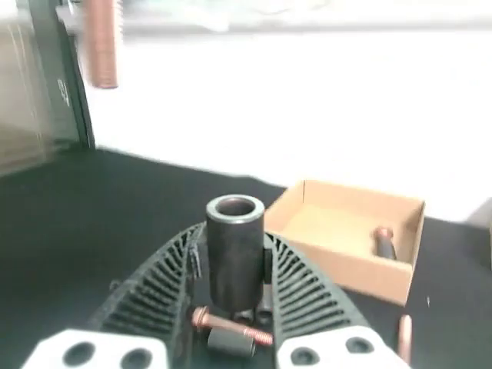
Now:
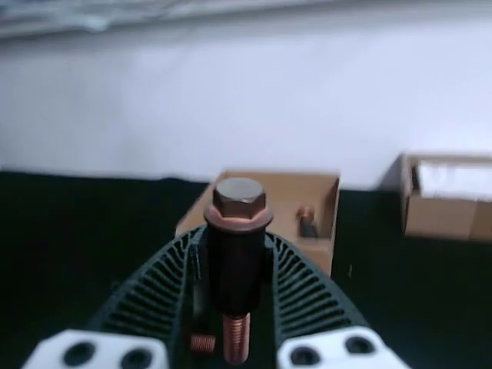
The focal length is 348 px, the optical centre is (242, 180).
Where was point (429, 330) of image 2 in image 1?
out of view
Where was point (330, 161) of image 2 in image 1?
[418, 185]
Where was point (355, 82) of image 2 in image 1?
[460, 108]
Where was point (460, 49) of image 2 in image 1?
out of view
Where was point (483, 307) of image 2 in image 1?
out of view
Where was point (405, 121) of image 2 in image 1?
out of view
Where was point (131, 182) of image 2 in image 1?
[211, 175]
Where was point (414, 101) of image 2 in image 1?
out of view
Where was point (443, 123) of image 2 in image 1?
out of view
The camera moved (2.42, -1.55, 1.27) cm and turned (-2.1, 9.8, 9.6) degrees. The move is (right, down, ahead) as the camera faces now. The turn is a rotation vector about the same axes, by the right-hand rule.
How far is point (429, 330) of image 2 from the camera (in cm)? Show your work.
Same point in image 1: out of view, so can't triangulate
Depth by eye ≈ 26.6 cm
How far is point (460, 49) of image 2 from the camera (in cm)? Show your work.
Same point in image 1: out of view, so can't triangulate
Depth by eye ≈ 38.6 cm
